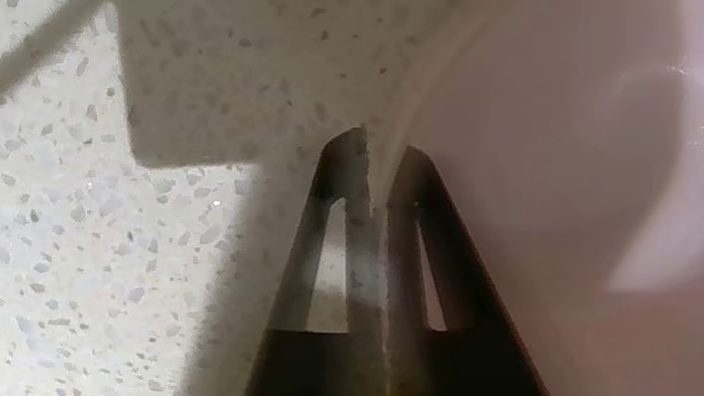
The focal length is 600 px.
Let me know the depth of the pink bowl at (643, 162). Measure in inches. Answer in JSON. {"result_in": 6}
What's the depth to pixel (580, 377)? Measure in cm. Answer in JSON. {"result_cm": 16}
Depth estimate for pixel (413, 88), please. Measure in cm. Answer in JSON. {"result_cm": 13}
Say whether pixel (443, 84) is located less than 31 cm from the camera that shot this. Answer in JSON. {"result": true}
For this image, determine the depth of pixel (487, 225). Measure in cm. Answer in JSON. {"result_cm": 14}
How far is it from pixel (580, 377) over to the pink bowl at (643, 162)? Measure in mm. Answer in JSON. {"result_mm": 56}
